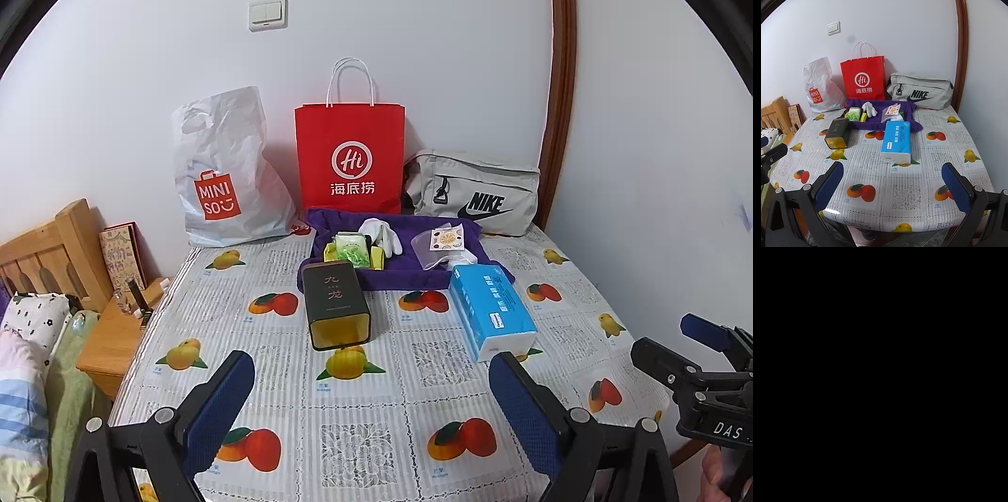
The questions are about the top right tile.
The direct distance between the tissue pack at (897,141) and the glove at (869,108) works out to 0.262 metres.
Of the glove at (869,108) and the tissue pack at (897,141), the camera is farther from the glove.
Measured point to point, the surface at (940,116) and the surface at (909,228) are 0.525 metres apart.
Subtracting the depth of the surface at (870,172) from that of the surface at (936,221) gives -0.145 metres.
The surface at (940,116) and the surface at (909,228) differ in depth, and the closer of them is the surface at (909,228).
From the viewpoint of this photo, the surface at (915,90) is 0.582 metres away.
